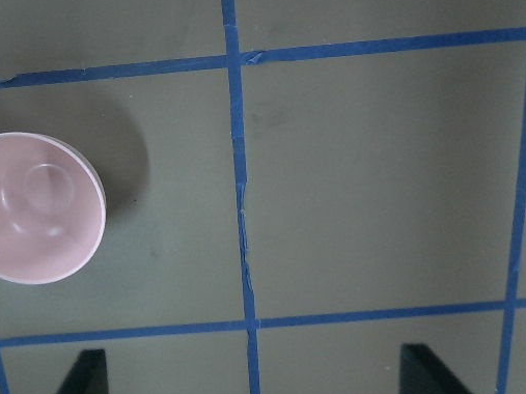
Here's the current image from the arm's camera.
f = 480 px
| range to the bowl seen at (24, 203) from gripper tips | 31.2 cm |
